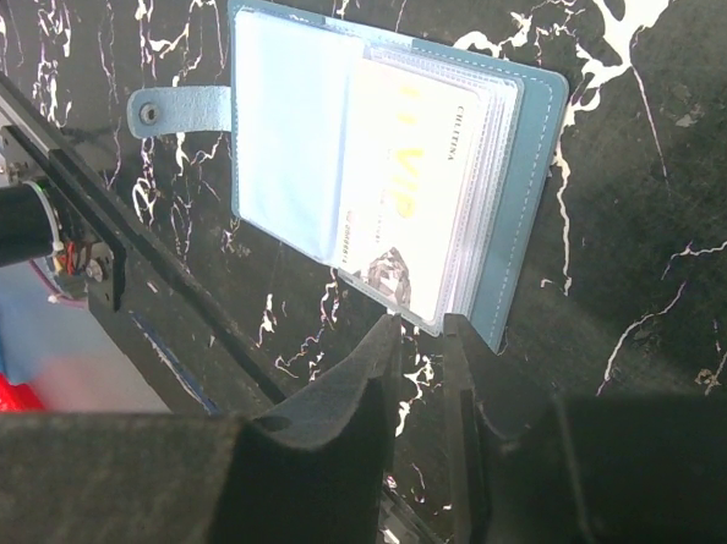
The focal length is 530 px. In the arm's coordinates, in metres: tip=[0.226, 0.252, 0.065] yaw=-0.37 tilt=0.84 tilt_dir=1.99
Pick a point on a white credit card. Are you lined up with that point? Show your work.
White credit card: pixel (414, 115)
Spot straight below the gripper: (504, 277)
Gap right in the picture ≈ -0.040 m
Gap up in the picture ≈ 0.052 m
Picture right, in the arm's axes = (cos(yaw), sin(yaw)) = (cos(-0.37), sin(-0.37)) = (0.932, -0.362)
Picture up, in the arm's axes = (-sin(yaw), cos(yaw)) = (0.362, 0.932)
Move = gap right × picture right + gap up × picture up = -0.040 × (0.932, -0.362) + 0.052 × (0.362, 0.932) = (-0.018, 0.063) m
Goal = tip + move = (0.226, 0.252) + (-0.018, 0.063) = (0.208, 0.315) m
Distance to move = √((-0.018)² + 0.063²) = 0.066 m
Lined up (within 0.02 m)? 0.066 ≥ 0.02, so no
